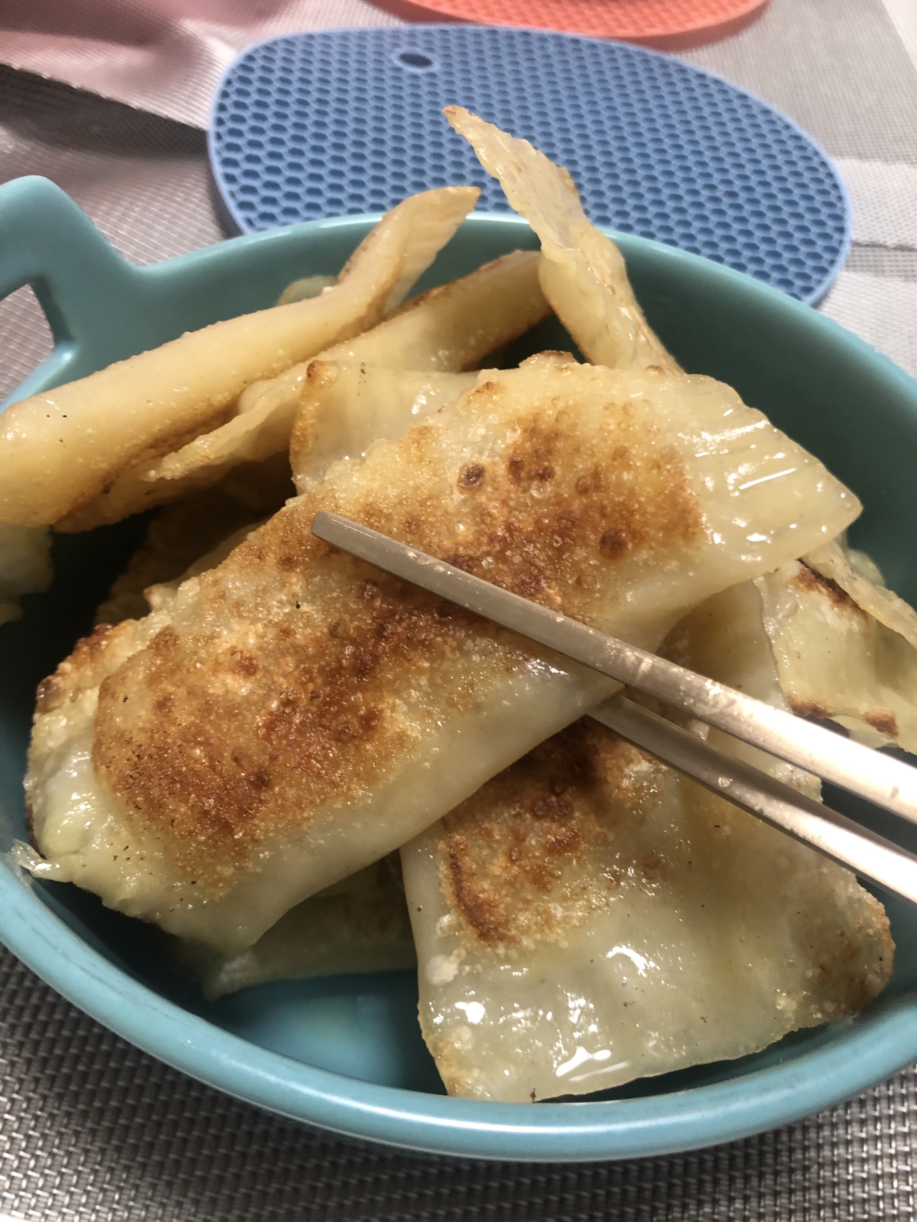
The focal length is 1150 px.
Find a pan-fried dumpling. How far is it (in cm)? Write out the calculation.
Position in the image: (388, 667)
Endpoints: (45, 869), (760, 417)
Size in the image = √((760 − 45)² + (869 − 417)²) = 846 px
Physical size ≈ 9.7 cm
Depth = focal length × physical size ÷ size in the image = 1150 × 9.7 ÷ 846 = 13.2 cm
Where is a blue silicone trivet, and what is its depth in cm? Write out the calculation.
Position in the image: (547, 99)
Endpoints: (219, 94), (845, 192)
Size in the image = √((845 − 219)² + (192 − 94)²) = 634 px
Physical size ≈ 16.7 cm
Depth = focal length × physical size ÷ size in the image = 1150 × 16.7 ÷ 634 = 30.3 cm
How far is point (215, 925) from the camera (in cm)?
13.3
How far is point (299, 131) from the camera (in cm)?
29.3
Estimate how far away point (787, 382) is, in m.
0.182
